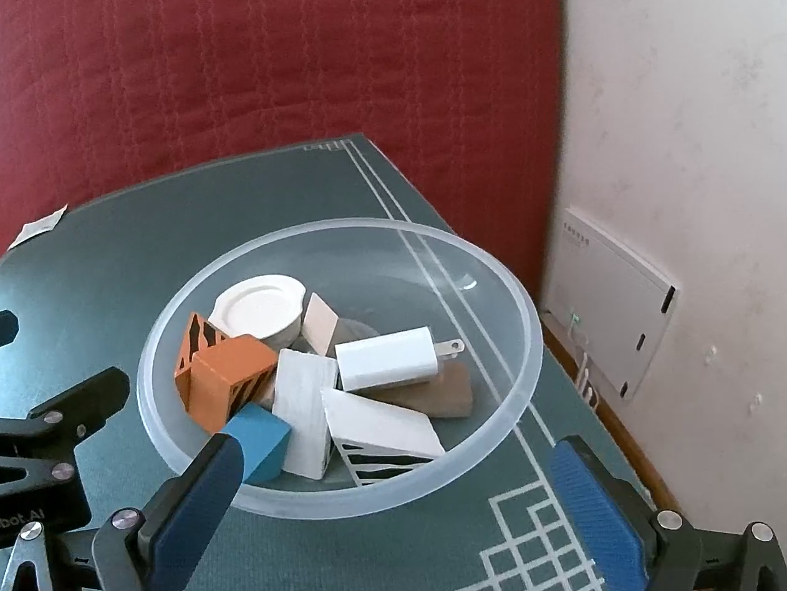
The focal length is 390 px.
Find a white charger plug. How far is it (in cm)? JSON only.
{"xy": [385, 366], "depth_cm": 14.1}
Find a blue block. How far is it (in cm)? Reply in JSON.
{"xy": [264, 444], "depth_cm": 14.2}
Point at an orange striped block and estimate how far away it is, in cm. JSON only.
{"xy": [223, 381], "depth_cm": 14.6}
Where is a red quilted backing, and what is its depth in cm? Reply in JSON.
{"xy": [207, 60], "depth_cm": 42.7}
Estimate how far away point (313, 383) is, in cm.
14.9
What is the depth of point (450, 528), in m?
0.13
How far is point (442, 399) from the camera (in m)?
0.16
